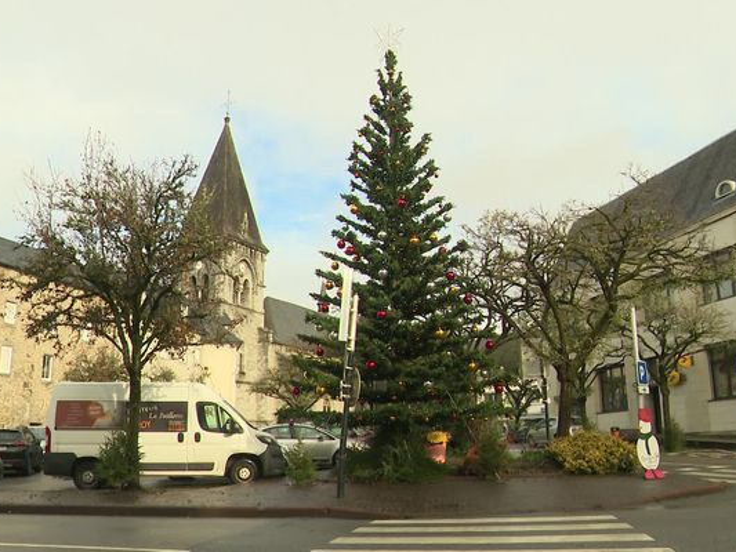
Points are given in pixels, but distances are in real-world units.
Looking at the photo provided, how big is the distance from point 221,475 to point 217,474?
0.15 m

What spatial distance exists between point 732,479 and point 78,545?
14.3 m

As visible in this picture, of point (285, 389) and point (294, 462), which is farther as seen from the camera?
point (285, 389)

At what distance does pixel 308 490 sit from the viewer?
1465 cm

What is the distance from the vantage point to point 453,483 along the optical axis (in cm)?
1528

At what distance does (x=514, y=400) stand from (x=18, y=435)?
30.2 metres

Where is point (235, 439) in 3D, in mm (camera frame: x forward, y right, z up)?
(17437, -3174, -3918)

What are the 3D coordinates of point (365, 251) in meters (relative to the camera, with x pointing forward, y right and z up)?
(17.45, -0.07, 0.58)

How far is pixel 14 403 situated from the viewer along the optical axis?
46.8 meters

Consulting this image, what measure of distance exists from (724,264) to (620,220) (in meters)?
3.15

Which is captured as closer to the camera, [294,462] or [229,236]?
[294,462]

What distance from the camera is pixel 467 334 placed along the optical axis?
56.6 ft

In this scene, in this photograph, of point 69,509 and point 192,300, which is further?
point 192,300

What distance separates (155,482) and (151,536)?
9.37 meters

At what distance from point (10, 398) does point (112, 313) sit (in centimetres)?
3437

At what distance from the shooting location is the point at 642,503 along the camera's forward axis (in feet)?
41.3

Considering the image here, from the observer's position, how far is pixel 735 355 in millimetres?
32453

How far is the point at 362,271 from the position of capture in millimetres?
17688

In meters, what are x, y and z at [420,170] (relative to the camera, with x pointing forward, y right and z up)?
(18.28, 1.32, 2.65)

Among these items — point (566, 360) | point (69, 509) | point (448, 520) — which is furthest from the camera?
point (566, 360)

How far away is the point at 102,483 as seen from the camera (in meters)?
16.9

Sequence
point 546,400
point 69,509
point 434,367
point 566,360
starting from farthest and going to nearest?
point 546,400 → point 566,360 → point 434,367 → point 69,509

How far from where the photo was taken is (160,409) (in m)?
17.6
